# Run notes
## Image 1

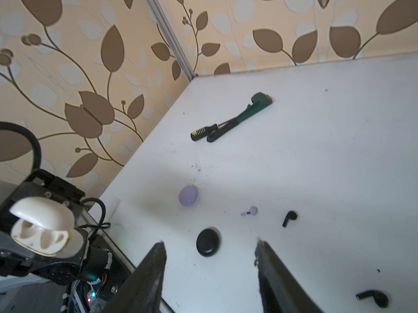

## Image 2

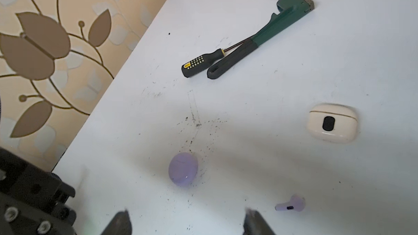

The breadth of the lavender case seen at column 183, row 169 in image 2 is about 4.7 centimetres.
